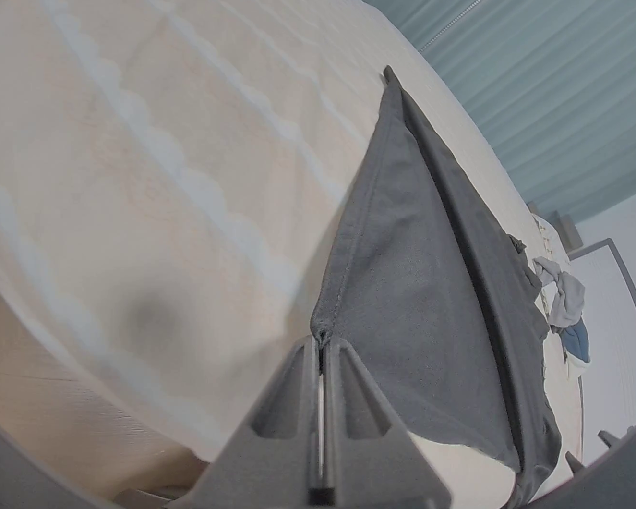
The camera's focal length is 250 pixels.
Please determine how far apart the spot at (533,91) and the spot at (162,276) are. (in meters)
1.819 m
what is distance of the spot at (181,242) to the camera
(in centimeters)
9.4 cm
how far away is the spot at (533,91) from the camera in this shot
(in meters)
0.949 m
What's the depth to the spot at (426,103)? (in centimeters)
43.8 cm
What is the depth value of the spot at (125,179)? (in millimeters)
84 mm
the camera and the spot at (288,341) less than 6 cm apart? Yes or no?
No
